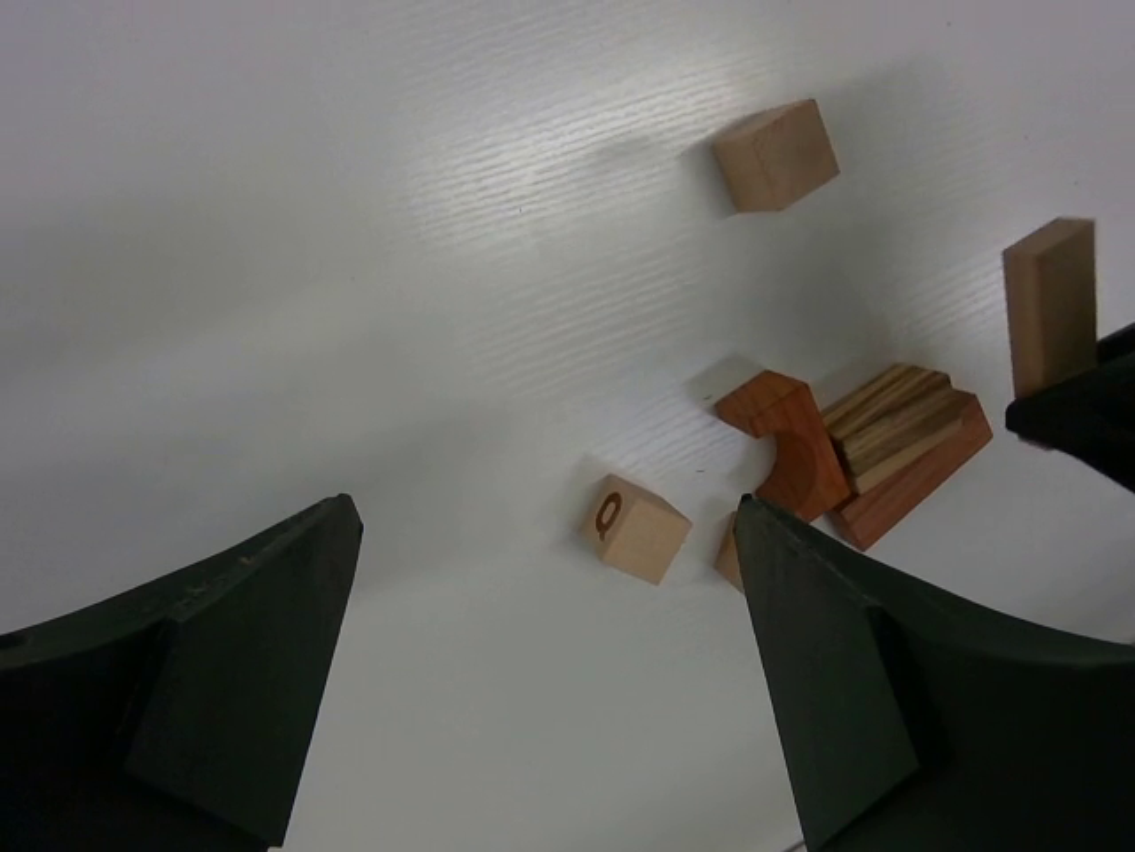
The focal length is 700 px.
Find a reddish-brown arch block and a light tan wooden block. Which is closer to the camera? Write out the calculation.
Reddish-brown arch block: pixel (806, 483), depth ≈ 29.9 cm
Light tan wooden block: pixel (1050, 267), depth ≈ 25.0 cm
Comparison: 25.0 < 29.9
Closer to the camera: light tan wooden block
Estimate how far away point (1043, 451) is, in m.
0.374
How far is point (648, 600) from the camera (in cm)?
31.8
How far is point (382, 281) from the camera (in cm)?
24.6
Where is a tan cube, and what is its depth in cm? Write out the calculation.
Pixel: (632, 528)
Edges: (590, 508), (676, 551)
Apparent span = sqrt((676 - 590)^2 + (551 - 508)^2) = 96 px
Actual span ≈ 4.0 cm
Depth = focal length * actual span / apparent span = 700 * 4.0 / 96 = 29.2 cm
